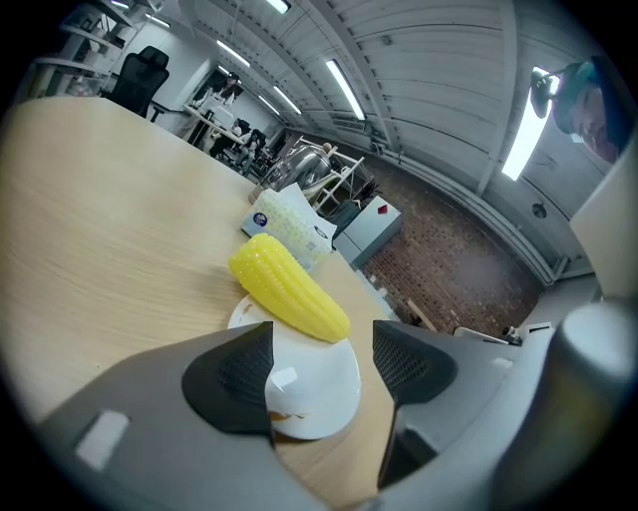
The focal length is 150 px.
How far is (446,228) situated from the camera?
2.099m

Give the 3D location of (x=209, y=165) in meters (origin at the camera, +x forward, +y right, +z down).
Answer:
(0.294, -0.282, -0.221)

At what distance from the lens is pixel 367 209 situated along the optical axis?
2335 millimetres

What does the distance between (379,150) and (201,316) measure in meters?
3.731

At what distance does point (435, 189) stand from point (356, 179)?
1721 millimetres

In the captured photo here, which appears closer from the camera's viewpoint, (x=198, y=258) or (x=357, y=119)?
(x=198, y=258)

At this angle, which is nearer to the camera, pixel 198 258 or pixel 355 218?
pixel 198 258

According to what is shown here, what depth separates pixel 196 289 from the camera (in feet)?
0.334

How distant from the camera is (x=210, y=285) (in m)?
0.115

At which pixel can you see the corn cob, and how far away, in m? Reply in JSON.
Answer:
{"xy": [287, 286], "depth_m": 0.118}

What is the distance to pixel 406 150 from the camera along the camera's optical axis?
255.8cm

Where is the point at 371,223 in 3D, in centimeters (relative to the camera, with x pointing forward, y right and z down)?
(225.5, 76.0, -47.1)

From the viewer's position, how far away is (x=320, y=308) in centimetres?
13.4

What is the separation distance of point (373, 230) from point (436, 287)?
4.535ft

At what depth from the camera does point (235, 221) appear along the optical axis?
0.221 m

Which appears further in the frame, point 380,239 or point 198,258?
point 380,239

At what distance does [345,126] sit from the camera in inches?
115.90

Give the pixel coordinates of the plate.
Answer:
(317, 392)

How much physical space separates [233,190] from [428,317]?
2789mm
